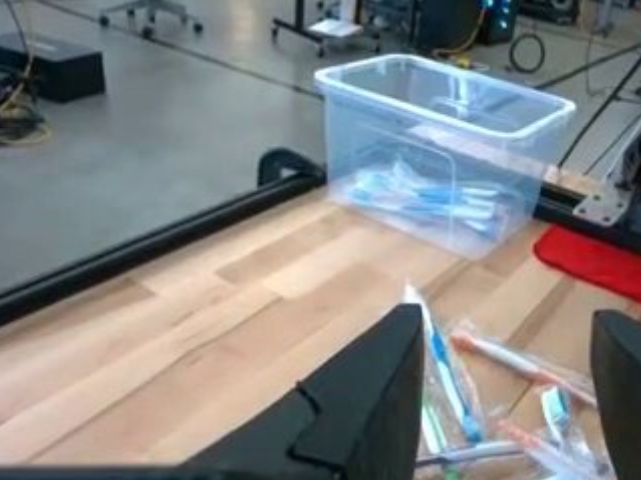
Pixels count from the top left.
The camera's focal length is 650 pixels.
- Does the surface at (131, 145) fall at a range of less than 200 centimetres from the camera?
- no
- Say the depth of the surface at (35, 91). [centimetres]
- 329.6 centimetres
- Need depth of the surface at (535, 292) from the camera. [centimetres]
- 62.1 centimetres
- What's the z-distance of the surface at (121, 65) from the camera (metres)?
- 3.866 metres
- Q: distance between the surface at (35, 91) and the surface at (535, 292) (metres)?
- 3.159 metres
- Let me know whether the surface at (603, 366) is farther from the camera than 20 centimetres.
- no
